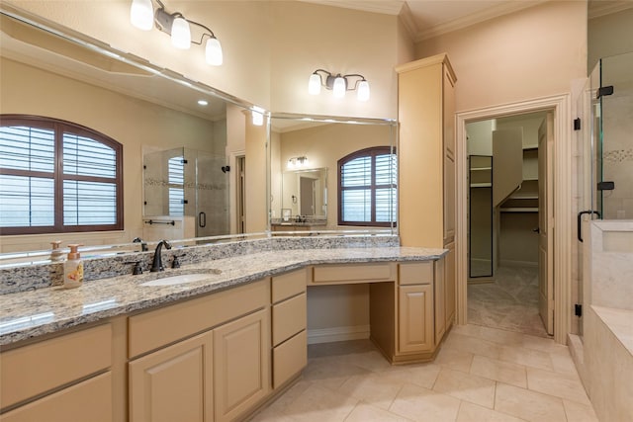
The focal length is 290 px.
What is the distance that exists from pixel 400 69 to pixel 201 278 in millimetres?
2345

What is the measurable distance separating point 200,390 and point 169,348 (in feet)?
0.94

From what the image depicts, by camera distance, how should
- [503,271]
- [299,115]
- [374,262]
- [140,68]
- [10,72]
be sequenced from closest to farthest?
[10,72]
[140,68]
[374,262]
[299,115]
[503,271]

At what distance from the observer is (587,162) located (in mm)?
2279

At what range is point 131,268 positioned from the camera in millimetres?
1561

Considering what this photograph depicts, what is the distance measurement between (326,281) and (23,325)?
152 centimetres

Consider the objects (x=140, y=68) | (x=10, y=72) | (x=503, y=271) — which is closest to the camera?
(x=10, y=72)

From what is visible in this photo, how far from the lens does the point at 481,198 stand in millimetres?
4824

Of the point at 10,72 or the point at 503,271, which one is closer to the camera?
the point at 10,72

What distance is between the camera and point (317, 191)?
8.50 feet

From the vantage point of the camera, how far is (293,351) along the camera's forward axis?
1.87 m

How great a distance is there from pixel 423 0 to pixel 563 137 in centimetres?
169

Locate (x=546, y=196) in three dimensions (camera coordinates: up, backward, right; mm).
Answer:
(137, -2668, 2117)

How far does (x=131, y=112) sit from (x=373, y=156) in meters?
1.88

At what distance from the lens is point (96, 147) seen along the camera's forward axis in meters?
1.46

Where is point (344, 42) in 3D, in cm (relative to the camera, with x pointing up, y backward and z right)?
(152, -262, 25)

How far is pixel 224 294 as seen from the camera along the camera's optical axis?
143 cm

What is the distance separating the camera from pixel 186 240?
1873mm

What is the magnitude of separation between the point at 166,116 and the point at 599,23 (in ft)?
12.1

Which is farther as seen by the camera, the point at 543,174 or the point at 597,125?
the point at 543,174

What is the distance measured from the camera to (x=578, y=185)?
2389 millimetres

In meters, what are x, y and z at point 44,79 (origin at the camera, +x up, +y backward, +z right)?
(0.59, -1.30, -1.22)
